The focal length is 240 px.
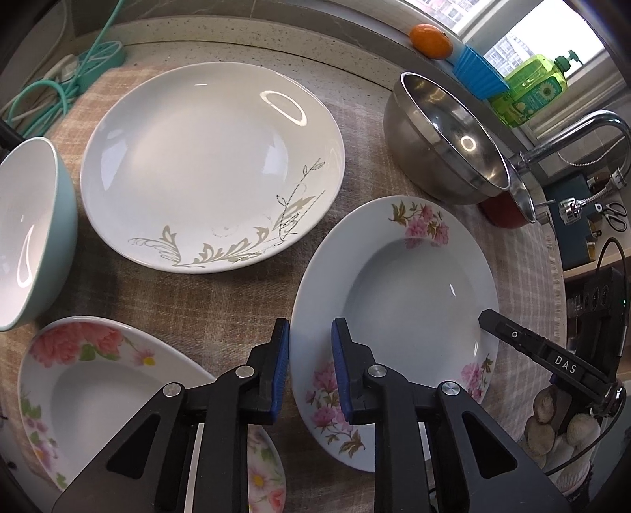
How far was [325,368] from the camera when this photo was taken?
0.119m

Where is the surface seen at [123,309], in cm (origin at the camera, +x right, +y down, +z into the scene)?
(-11.3, 2.8, 11.2)

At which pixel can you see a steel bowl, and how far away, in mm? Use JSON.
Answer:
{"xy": [445, 142], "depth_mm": 134}

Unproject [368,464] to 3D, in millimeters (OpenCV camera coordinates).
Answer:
(36, 126, 109)

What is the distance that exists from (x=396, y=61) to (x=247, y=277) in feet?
1.268

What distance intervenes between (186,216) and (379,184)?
5.99 inches

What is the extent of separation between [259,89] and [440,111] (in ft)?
0.618

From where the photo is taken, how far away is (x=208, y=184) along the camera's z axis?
144mm

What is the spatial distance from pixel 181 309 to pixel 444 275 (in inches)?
7.57

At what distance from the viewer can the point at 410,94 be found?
17.7 cm

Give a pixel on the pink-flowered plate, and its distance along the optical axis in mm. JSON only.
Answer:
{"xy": [394, 292], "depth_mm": 159}

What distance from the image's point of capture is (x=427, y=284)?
0.171 m

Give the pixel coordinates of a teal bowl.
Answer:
(35,236)

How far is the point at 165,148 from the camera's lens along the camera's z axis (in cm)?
13.8

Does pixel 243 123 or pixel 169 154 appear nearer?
pixel 169 154

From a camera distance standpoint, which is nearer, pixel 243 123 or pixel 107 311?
pixel 107 311

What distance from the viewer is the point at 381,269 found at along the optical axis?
0.155m

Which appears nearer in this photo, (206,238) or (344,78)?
(206,238)

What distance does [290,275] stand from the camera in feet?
0.491

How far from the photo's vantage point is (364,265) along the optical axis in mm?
143
